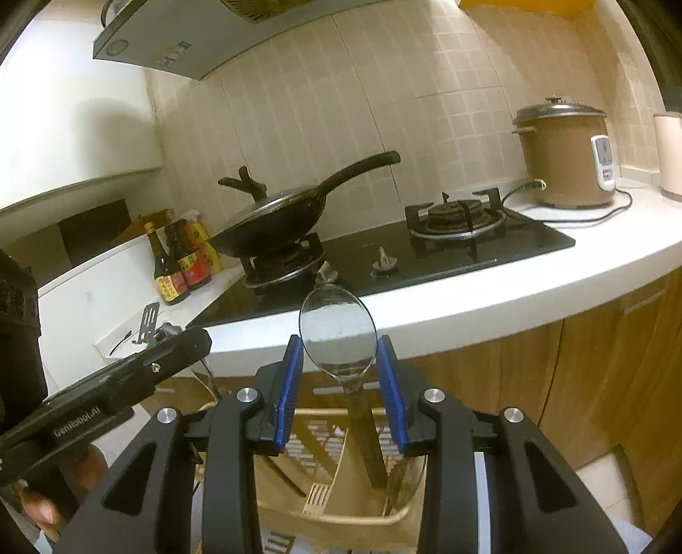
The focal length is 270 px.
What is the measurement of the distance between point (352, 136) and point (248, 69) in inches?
18.24

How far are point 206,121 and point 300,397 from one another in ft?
3.16

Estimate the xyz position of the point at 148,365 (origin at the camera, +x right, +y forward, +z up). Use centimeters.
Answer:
(-9.3, 10.1, -4.2)

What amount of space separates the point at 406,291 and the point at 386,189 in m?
0.53

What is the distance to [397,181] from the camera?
30.88 inches

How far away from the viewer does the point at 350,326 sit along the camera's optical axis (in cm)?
13.1

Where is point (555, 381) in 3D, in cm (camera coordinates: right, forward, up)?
(35.0, 31.2, -17.0)

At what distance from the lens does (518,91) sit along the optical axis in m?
0.58

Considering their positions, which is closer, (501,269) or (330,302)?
(330,302)

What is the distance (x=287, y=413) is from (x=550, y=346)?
38.2 cm

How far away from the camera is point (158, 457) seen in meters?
0.04

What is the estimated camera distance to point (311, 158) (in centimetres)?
79.9

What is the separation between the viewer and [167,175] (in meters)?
0.88

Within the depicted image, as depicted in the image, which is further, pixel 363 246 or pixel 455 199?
pixel 455 199

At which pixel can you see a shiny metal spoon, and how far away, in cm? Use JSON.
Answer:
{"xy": [338, 336], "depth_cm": 12.8}

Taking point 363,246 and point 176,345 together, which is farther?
point 363,246

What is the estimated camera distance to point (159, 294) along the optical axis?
76.8 cm

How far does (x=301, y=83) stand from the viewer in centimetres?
69.9
